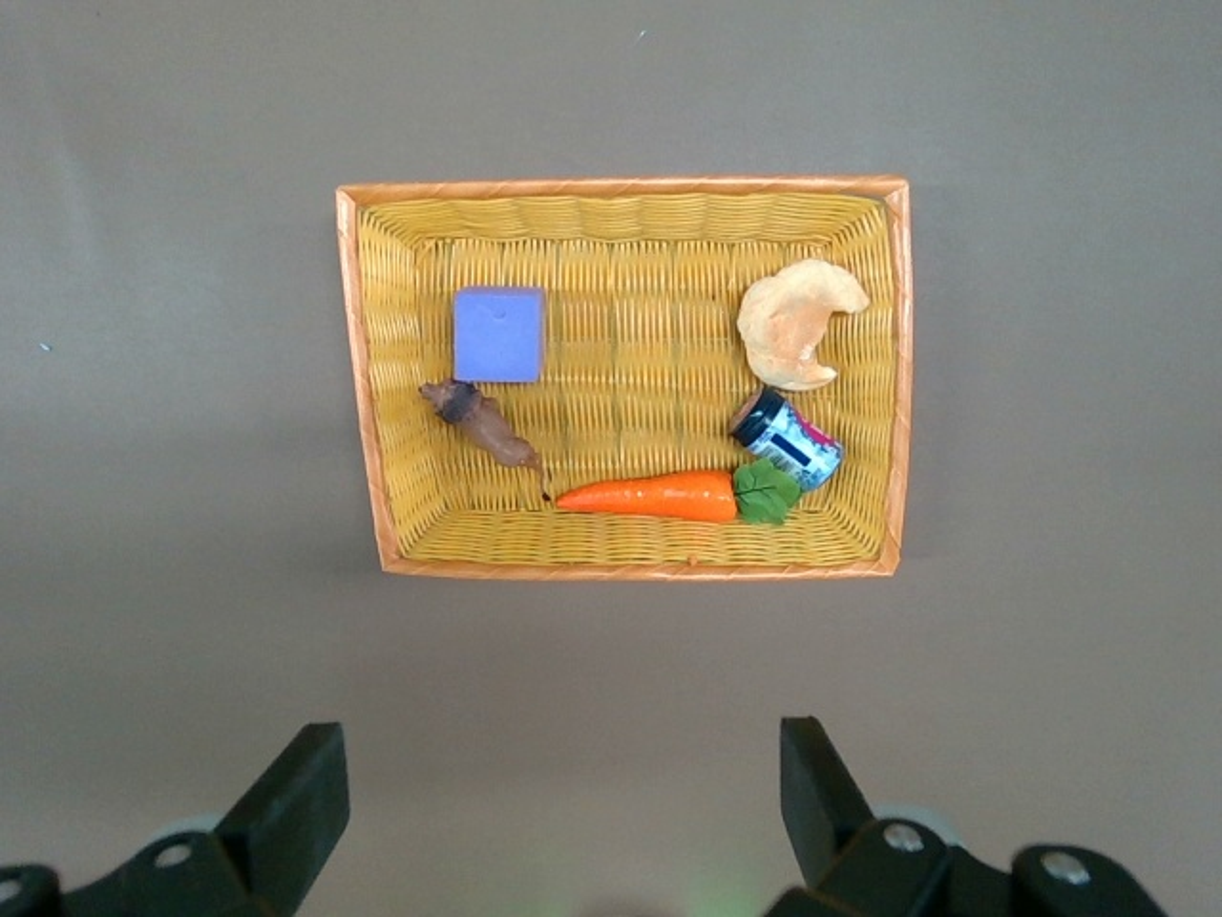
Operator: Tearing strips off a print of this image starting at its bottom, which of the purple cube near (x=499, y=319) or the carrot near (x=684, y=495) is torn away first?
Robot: The carrot
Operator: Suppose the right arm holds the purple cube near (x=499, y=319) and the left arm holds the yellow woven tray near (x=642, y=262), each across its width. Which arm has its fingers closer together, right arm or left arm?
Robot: Right arm
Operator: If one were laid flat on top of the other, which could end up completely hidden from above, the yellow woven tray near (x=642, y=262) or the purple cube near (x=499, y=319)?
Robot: The purple cube
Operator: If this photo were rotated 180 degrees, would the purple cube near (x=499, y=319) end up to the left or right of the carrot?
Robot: Right
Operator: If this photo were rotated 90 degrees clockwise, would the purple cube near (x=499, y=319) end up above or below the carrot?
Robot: Above
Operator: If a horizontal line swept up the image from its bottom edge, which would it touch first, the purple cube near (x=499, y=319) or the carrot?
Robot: The carrot
